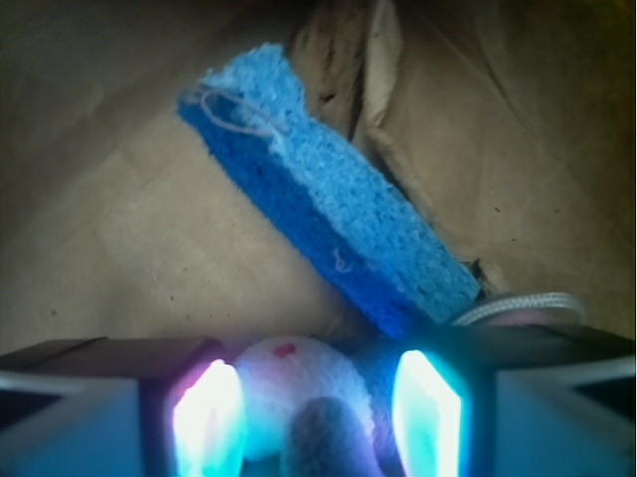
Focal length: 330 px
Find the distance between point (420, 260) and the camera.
Maybe 0.06 m.

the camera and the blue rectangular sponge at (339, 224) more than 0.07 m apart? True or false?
False.

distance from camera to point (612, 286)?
Around 0.09 m.

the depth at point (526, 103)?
0.09 m.

